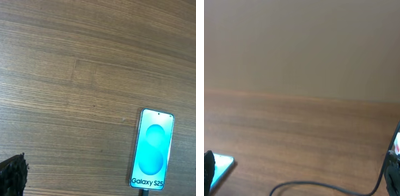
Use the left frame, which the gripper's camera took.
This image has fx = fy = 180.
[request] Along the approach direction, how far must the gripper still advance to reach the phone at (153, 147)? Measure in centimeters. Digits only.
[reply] 20.0
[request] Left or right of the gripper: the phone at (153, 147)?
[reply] right
